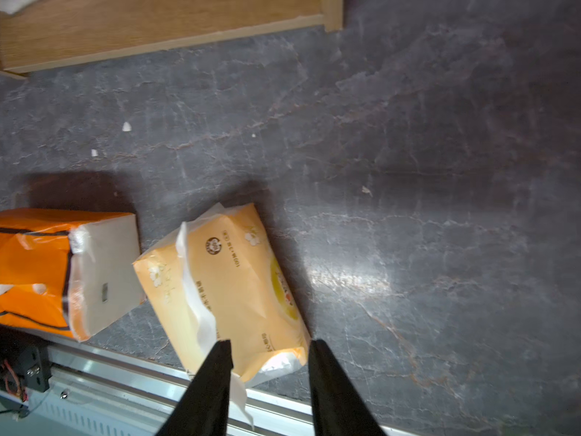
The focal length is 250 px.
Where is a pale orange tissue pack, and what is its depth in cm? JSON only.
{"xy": [240, 284], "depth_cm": 16.5}
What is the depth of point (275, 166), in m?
0.199
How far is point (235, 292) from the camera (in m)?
0.165
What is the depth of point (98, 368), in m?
0.305
